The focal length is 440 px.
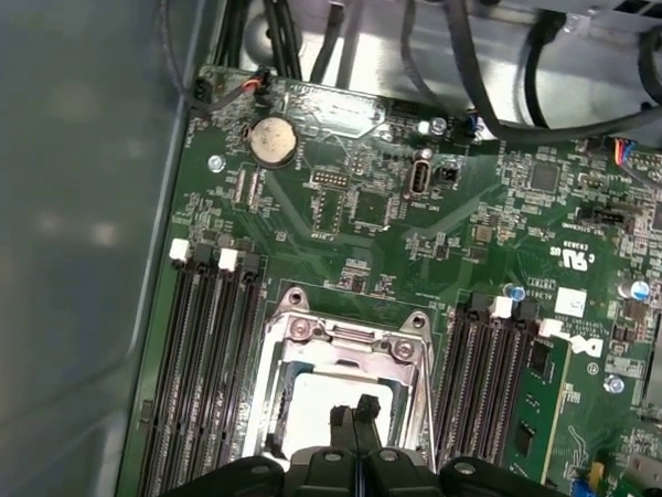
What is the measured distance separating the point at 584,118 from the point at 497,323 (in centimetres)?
11.1

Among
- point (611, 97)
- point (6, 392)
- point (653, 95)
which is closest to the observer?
point (6, 392)

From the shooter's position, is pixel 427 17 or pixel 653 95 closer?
pixel 653 95

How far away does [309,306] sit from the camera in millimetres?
197

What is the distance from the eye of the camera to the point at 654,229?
199 mm

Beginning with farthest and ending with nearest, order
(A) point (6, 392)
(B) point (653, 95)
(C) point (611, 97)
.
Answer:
(C) point (611, 97), (B) point (653, 95), (A) point (6, 392)

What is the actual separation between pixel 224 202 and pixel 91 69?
0.275 ft

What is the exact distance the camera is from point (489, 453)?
19.5 centimetres

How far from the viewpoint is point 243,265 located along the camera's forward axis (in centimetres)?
18.7

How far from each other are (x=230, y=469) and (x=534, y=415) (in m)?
0.130

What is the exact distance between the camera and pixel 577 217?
0.199 m

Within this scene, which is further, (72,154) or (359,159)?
(359,159)

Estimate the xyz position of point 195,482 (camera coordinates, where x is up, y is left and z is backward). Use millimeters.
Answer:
(-54, 31, -100)

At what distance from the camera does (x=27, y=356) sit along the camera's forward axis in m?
0.118

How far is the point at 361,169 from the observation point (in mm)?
198

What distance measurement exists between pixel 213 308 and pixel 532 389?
14.0 centimetres

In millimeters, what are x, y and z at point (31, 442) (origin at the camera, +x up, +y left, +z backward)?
(-58, 90, -129)

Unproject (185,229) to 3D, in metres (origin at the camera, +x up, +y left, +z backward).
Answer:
(0.009, 0.066, -0.197)

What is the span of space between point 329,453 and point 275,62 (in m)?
0.173

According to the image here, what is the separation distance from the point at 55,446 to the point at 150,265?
0.249 feet

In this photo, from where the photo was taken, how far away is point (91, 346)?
0.154m

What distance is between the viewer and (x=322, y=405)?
0.187 m
